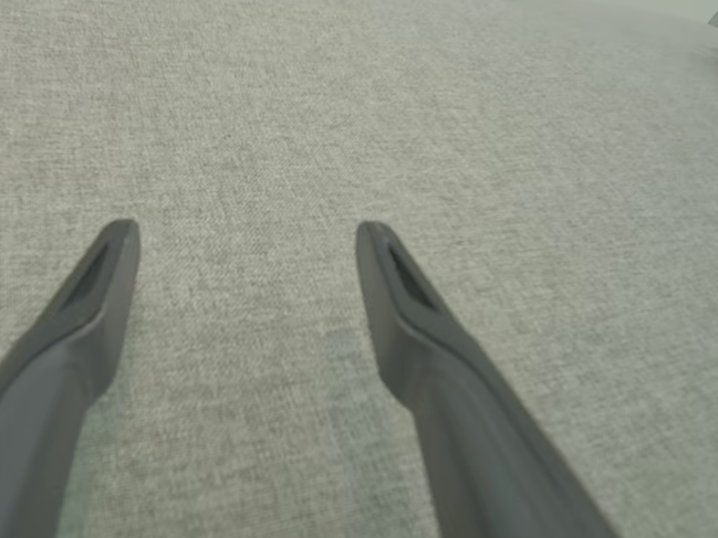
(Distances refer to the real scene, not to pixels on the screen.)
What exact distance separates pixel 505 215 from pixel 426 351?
0.10m

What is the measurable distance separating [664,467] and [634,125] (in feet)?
0.54

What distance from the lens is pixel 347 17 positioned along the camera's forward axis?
0.767ft

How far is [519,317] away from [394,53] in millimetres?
126

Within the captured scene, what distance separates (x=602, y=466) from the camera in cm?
13.5

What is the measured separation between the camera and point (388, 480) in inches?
4.38

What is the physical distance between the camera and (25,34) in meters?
0.15

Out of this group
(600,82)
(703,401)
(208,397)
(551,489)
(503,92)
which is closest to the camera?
(551,489)

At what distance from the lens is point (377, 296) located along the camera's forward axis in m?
0.09

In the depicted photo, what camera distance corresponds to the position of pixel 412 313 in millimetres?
85

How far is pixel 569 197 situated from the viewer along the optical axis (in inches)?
7.74

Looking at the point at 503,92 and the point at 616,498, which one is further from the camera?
the point at 503,92

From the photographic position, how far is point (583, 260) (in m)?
0.18

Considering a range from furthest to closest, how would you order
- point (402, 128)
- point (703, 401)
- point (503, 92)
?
1. point (503, 92)
2. point (402, 128)
3. point (703, 401)

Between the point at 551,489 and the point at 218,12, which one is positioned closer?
the point at 551,489

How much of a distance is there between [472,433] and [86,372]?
0.172ft

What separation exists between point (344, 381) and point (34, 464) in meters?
0.07

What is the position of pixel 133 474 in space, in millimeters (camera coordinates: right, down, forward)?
(-38, 36, 91)

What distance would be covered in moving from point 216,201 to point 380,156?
60mm

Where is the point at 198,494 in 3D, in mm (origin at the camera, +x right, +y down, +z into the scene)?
(-28, 40, 94)

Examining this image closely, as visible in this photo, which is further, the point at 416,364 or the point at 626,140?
the point at 626,140

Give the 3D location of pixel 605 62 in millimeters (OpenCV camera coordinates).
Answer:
(128, -110, 305)

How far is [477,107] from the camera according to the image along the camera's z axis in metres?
0.21
